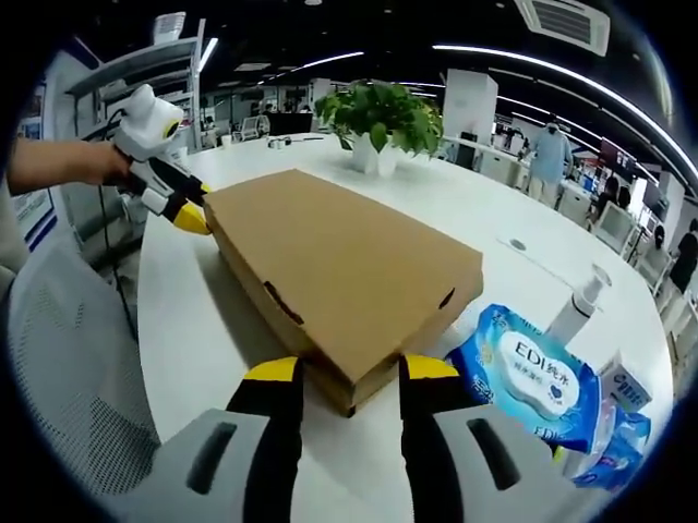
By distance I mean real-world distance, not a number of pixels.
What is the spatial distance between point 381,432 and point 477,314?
6.82 inches

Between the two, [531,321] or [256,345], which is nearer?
[256,345]

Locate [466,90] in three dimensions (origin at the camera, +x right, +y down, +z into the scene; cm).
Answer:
(274.1, -394.0, 386.1)

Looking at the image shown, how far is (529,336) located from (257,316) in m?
0.278

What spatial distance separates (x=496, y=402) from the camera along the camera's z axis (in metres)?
0.111

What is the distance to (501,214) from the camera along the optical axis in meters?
0.502

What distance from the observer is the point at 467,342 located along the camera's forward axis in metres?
0.149

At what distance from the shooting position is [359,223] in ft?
0.627

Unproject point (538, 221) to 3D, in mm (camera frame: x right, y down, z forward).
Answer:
(554, -105, 505)

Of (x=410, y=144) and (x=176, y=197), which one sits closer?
(x=176, y=197)

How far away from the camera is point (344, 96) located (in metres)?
0.520

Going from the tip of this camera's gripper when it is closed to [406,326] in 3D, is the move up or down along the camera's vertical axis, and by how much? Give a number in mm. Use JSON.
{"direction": "up", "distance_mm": 21}

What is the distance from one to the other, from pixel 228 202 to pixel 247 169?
563 millimetres

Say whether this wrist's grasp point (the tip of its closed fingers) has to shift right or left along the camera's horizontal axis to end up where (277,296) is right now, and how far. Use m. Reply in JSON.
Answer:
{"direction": "left", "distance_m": 0.052}

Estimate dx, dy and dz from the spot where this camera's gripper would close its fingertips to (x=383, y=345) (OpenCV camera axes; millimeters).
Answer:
(4, -14, -27)

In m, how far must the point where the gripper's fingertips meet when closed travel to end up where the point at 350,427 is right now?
0.075

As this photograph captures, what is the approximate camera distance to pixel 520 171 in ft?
7.956

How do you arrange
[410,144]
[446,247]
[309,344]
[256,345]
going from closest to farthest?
[309,344] < [446,247] < [256,345] < [410,144]

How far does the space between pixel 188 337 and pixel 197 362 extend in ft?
0.117

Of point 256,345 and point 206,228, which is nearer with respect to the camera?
point 256,345

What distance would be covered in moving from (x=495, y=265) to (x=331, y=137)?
135.3 centimetres

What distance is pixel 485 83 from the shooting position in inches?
135.00

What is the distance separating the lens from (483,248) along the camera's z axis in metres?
0.355

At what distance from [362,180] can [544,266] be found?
491 millimetres

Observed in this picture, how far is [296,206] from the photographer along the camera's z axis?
216mm

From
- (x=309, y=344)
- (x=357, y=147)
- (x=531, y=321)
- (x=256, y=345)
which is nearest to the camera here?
(x=309, y=344)

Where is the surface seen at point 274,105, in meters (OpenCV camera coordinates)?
(-2.166, -4.339, 5.251)
